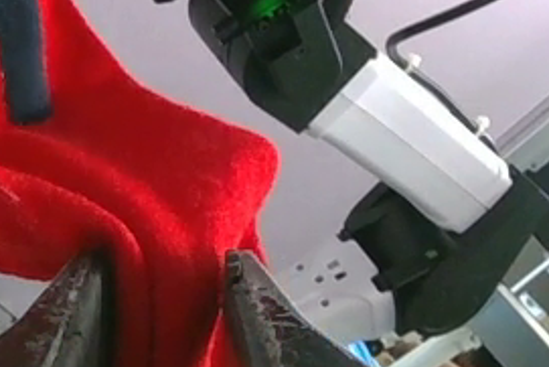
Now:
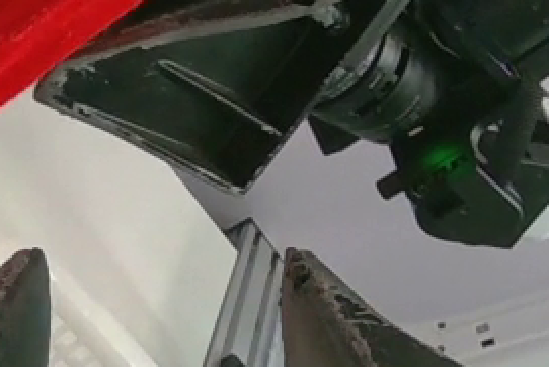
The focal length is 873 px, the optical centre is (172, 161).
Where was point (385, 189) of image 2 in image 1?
moved
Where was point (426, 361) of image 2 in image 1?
on the gripper
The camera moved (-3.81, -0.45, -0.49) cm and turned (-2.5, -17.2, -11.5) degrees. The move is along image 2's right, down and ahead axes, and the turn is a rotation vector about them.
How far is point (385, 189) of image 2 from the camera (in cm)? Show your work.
In image 1: it moved, so can't triangulate
Estimated depth ≈ 39.8 cm
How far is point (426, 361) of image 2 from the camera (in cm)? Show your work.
In image 1: it moves with the camera, so can't triangulate
Estimated depth ≈ 9.4 cm
